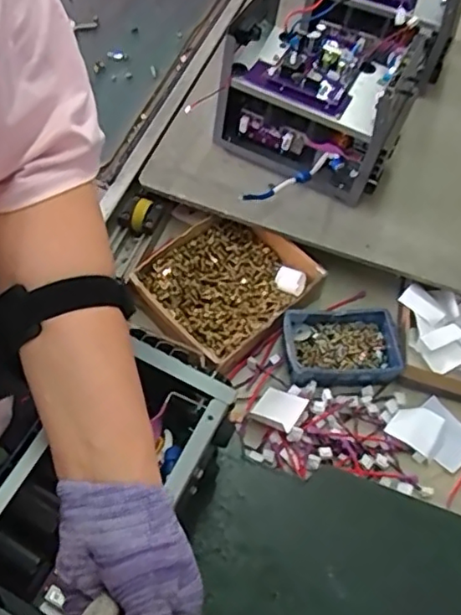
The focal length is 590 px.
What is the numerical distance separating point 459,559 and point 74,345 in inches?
18.25

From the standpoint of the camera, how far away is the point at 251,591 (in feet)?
1.83

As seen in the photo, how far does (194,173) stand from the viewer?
0.86m

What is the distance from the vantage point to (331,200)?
848 millimetres

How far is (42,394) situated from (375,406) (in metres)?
0.51

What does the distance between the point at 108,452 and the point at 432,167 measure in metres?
0.80

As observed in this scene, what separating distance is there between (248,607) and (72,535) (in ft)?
0.92

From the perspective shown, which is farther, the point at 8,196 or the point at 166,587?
the point at 8,196

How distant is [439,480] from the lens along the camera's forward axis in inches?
28.88

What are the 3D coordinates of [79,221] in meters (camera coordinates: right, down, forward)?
(-0.099, -0.057, 0.378)

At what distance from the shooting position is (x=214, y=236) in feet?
2.79

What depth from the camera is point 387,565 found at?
59.1 centimetres

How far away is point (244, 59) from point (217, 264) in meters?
0.29

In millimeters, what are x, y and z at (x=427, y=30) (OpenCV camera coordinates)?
(314, -442, 931)

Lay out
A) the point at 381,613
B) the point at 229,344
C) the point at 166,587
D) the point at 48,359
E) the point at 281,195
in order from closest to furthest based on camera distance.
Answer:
1. the point at 166,587
2. the point at 48,359
3. the point at 381,613
4. the point at 229,344
5. the point at 281,195

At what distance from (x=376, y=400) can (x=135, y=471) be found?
49.0 cm

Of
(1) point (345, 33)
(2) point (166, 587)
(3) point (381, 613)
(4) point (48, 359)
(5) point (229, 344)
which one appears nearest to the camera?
(2) point (166, 587)

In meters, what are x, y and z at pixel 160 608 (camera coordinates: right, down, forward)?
(-0.037, 0.156, 0.312)

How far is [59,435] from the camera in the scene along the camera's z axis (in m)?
0.35

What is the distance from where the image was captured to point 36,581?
0.43 meters

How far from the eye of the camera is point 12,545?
1.433ft

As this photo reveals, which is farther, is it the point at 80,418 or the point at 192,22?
the point at 192,22

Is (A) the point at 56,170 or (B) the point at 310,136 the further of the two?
(B) the point at 310,136
